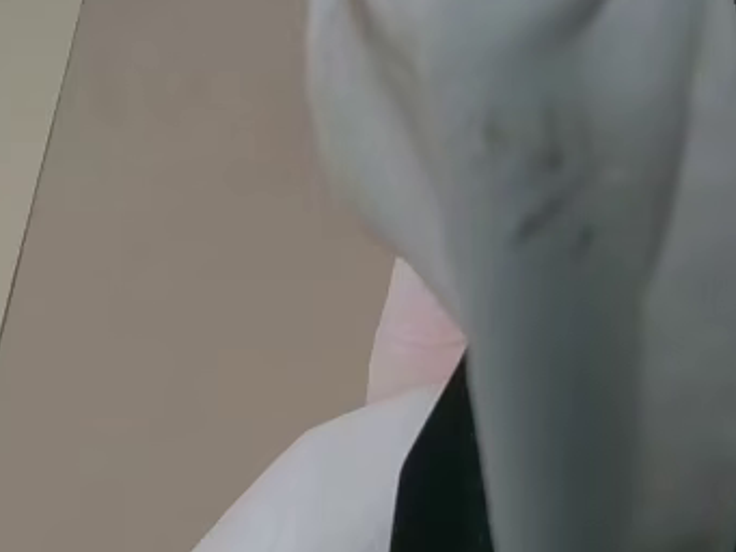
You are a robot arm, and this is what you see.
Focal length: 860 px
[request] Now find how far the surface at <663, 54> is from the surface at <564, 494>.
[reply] 3.3 centimetres.
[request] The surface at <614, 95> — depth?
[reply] 5.8 centimetres.
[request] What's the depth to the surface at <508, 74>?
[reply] 5.6 centimetres.
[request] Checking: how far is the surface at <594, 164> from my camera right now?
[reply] 5.8 centimetres.
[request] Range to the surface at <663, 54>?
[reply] 6.0 centimetres.
